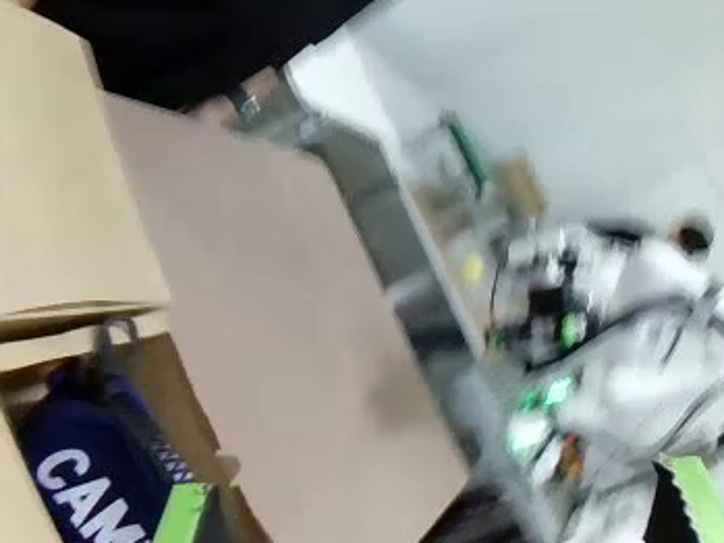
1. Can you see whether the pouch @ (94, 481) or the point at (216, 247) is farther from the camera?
point at (216, 247)
